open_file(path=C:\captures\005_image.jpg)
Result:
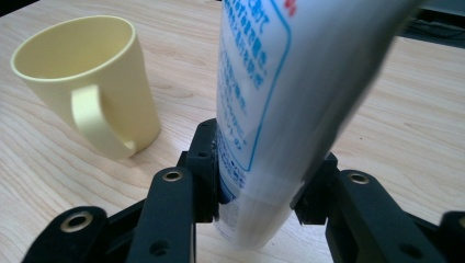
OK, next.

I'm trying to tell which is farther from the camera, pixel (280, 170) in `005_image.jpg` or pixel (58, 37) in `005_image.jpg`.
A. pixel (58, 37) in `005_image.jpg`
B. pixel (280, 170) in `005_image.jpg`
A. pixel (58, 37) in `005_image.jpg`
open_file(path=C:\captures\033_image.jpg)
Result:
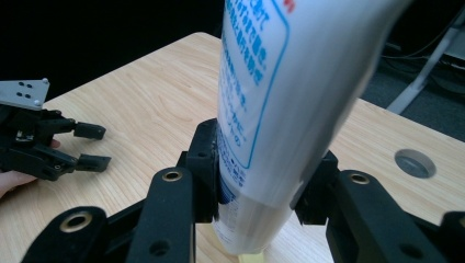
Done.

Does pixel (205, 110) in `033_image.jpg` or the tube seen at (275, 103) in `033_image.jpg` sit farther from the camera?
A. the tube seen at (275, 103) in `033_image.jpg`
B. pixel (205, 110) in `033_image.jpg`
B. pixel (205, 110) in `033_image.jpg`
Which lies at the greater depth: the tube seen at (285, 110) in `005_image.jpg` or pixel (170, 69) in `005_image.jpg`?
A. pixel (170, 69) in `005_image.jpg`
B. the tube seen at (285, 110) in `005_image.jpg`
A. pixel (170, 69) in `005_image.jpg`
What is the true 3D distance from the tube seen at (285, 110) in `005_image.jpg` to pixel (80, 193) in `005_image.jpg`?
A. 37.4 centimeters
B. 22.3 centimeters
B. 22.3 centimeters
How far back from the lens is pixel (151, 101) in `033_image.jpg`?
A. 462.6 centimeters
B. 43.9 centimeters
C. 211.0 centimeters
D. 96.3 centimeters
B. 43.9 centimeters
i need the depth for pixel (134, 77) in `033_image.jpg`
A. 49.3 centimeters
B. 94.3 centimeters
A. 49.3 centimeters
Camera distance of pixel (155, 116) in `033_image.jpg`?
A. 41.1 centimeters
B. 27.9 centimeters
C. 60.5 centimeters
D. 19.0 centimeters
A. 41.1 centimeters
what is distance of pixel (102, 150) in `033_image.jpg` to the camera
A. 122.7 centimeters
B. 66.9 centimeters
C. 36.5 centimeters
C. 36.5 centimeters
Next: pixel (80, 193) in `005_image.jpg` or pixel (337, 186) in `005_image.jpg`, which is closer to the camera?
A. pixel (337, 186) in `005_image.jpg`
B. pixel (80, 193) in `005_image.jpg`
A. pixel (337, 186) in `005_image.jpg`
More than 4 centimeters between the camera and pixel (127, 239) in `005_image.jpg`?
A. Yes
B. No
A. Yes
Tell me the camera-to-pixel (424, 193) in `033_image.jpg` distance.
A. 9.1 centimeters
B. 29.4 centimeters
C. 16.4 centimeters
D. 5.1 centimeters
B. 29.4 centimeters
